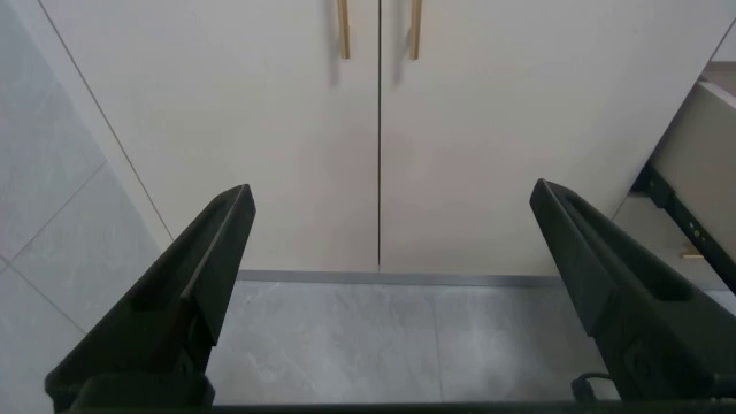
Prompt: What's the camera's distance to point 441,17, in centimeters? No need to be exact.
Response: I'd estimate 44 centimeters.

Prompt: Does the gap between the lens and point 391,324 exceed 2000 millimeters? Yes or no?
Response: no

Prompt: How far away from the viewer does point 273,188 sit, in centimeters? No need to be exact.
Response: That's 64 centimeters.

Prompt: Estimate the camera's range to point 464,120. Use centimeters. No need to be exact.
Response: Roughly 54 centimeters from the viewpoint.

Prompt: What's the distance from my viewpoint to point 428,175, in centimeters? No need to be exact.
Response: Close to 62 centimeters.

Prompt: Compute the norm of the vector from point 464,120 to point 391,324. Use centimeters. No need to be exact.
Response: Around 51 centimeters, point to point.

